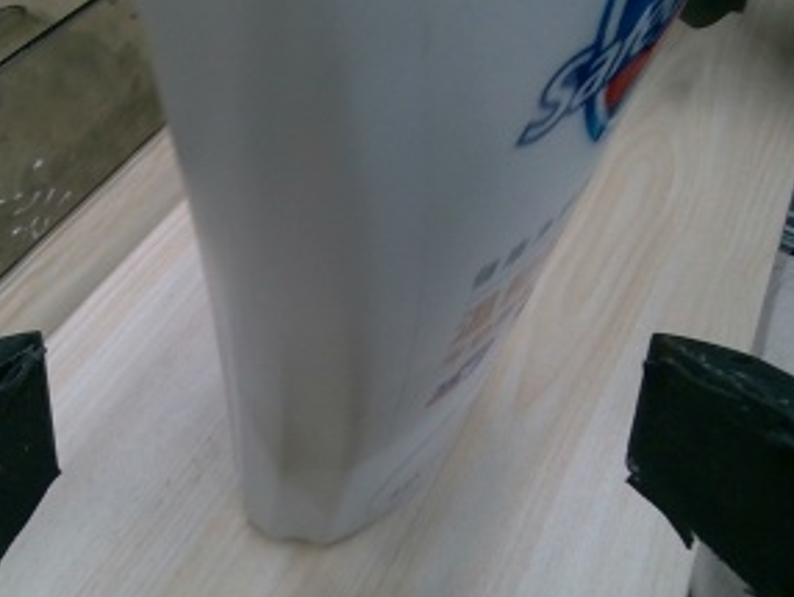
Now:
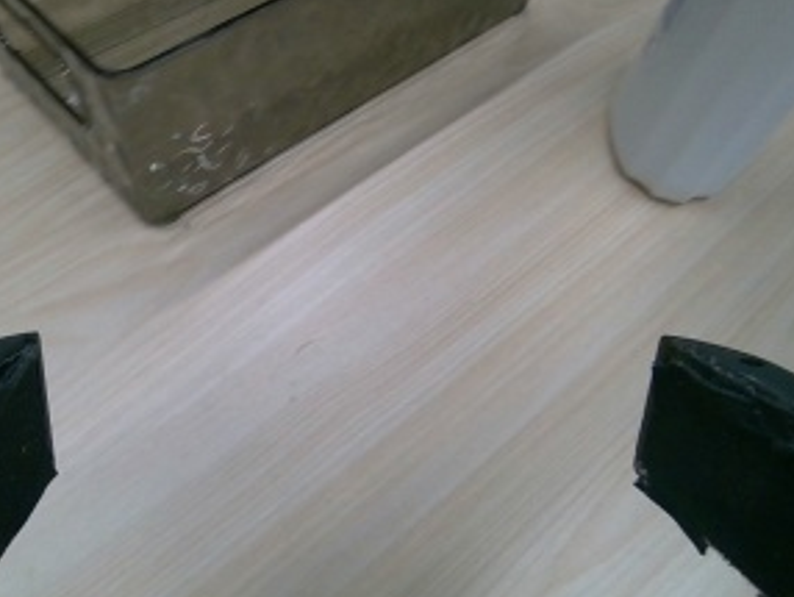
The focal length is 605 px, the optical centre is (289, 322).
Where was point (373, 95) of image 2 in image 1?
[40, 239]
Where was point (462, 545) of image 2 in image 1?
out of view
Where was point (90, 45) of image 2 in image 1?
out of view
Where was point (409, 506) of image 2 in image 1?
out of view
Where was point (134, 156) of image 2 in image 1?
out of view
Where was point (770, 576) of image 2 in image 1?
on the gripper
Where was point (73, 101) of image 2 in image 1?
out of view
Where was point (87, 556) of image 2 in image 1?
out of view
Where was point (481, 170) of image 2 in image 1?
[172, 301]
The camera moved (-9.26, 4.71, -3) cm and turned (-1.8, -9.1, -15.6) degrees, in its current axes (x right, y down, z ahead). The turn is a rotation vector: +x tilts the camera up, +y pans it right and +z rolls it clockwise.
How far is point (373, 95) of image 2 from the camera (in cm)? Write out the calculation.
Same point in image 1: (40, 239)
Lens distortion: small
Corrected for the turn = (40, 239) rotated by (1.8, 9.1, 15.6) degrees = (176, 175)
Disparity in x = 176 - 373 = -197 px
Pixels from centre = 176 - 289 = -113 px
Depth = (focal length * move right - pixels from centre * move ahead) / disparity = (605 * (-9.26) - (-113) * (-3)) / (-197) = (-5602.3 - 339) / (-197) = -5941.3 / (-197) = 30.2 cm
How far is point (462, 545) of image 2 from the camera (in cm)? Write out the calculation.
Same point in image 1: out of view, so can't triangulate
Depth ≈ 19.4 cm
